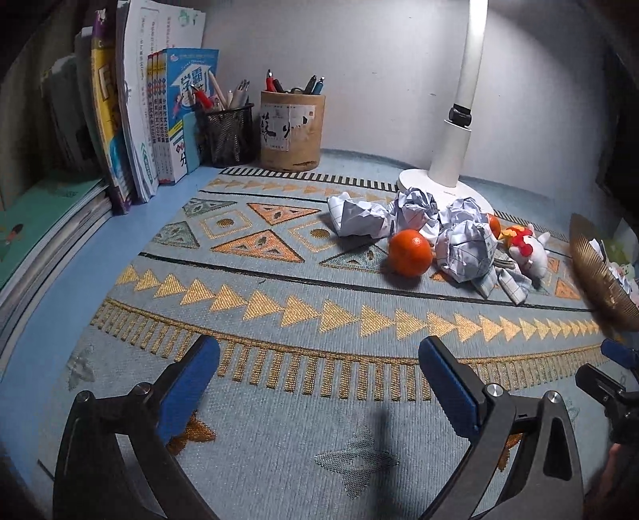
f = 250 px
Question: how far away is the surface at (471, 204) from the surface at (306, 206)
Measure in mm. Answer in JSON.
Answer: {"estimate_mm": 188}

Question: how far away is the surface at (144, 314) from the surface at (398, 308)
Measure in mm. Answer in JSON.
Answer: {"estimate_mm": 197}

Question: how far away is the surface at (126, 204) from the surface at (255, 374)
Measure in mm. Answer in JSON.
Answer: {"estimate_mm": 295}

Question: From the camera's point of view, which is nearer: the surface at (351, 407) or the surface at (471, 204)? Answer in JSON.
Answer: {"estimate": "surface at (351, 407)"}

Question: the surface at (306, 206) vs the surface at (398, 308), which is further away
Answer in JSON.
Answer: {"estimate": "surface at (306, 206)"}

